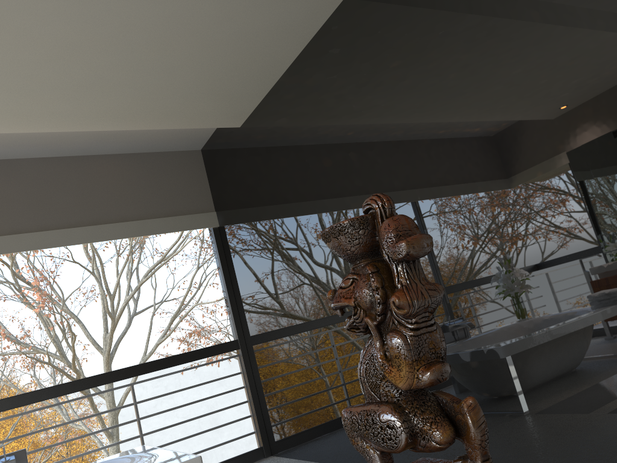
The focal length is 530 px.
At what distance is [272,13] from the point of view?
3126 mm

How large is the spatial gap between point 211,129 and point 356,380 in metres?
2.70

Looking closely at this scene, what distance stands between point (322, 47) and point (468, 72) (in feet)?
4.04

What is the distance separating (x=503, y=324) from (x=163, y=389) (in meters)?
4.80

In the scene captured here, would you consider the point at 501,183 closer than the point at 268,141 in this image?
Yes

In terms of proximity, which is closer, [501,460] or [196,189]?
[501,460]

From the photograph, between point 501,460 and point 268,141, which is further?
point 268,141

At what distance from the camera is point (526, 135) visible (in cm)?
225

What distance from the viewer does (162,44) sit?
3139 mm

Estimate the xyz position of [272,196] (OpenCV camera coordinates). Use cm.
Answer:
(-29, -23, 423)

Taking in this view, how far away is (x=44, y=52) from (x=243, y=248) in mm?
2363

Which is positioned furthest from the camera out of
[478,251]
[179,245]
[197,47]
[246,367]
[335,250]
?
[179,245]

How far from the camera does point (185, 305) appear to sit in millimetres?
18140

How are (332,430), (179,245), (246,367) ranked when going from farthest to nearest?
(179,245)
(246,367)
(332,430)

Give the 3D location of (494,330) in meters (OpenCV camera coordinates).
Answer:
(0.88, 0.49, 2.51)

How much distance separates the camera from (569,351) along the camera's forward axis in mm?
2200

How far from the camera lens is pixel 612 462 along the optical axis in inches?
82.7

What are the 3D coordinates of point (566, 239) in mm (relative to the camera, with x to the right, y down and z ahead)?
(1040, 54, 2152)

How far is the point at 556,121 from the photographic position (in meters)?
2.13

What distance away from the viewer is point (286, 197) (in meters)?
4.04

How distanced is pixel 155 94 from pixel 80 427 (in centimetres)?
1640

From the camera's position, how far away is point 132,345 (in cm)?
624

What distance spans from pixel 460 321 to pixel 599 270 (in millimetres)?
792
